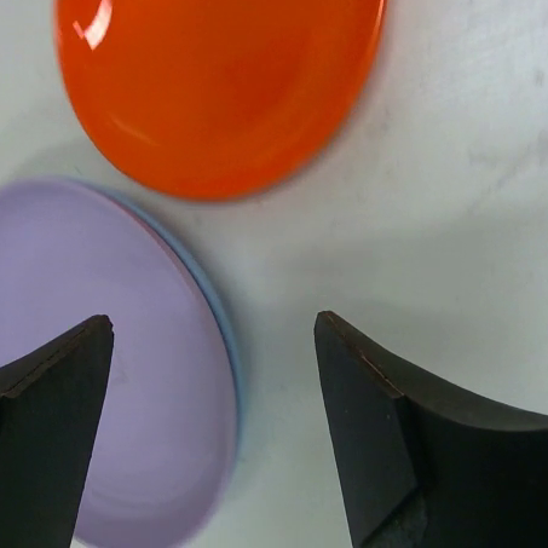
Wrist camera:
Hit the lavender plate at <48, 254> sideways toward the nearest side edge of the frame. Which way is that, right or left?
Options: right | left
left
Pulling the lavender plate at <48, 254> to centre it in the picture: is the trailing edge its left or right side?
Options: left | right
left
